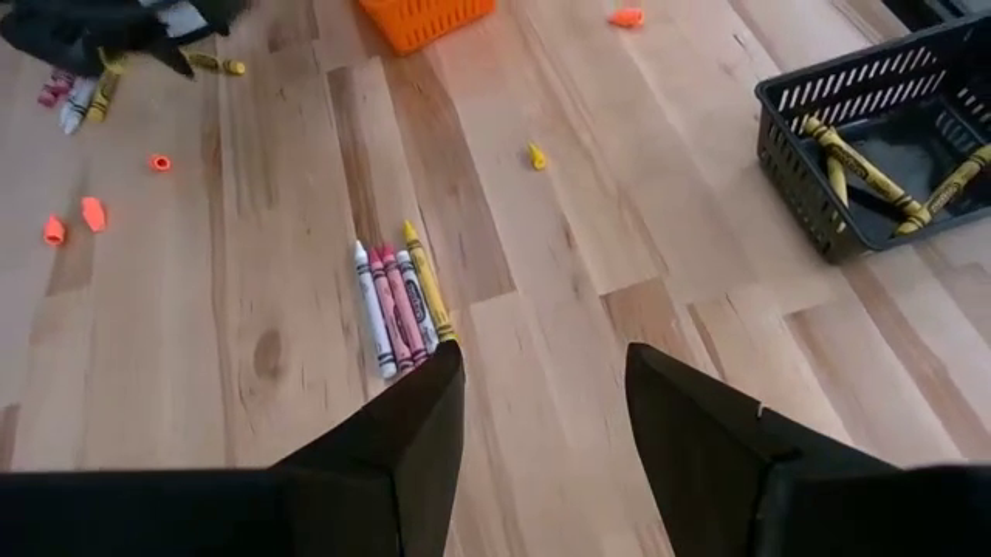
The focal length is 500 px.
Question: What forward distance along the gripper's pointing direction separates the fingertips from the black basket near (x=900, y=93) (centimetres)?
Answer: It's 23.3 centimetres.

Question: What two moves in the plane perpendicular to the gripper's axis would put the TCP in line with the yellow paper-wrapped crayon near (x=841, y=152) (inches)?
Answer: It's 7.4 inches right and 0.9 inches up.

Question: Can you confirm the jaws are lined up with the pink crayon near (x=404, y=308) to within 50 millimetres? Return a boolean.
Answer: False

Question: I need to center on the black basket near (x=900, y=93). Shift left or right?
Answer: Hmm, right.

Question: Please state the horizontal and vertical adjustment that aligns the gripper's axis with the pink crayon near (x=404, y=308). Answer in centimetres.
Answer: The in-plane displacement from the gripper axis to the pink crayon near (x=404, y=308) amounts to 7.0 centimetres left and 6.5 centimetres down.

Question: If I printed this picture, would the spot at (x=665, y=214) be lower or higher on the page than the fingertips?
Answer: In the picture, the spot at (x=665, y=214) appears higher than the fingertips.

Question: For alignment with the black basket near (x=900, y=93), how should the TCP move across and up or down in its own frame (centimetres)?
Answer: Move the gripper 23.4 centimetres right and 5.5 centimetres up.

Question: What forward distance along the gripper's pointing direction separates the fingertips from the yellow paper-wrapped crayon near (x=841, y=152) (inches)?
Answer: Still 8.2 inches.

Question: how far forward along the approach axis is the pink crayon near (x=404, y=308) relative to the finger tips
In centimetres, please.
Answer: Estimated 17.4 centimetres.

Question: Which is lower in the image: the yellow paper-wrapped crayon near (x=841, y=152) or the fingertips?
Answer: In the image, the fingertips appear lower than the yellow paper-wrapped crayon near (x=841, y=152).

